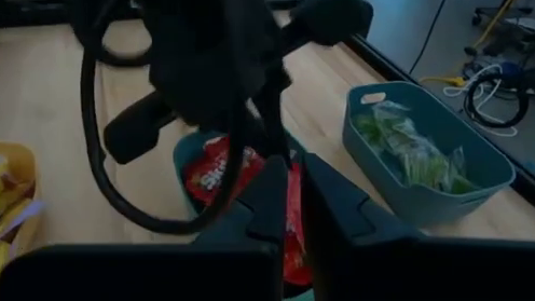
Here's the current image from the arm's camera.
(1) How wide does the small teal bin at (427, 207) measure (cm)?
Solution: Just about 15.8 cm.
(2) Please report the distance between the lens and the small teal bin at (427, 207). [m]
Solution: Estimated at 0.291 m.
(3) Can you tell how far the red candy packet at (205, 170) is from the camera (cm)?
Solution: That's 28.8 cm.
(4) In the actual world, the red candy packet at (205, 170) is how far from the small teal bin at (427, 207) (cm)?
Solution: Approximately 18.8 cm.
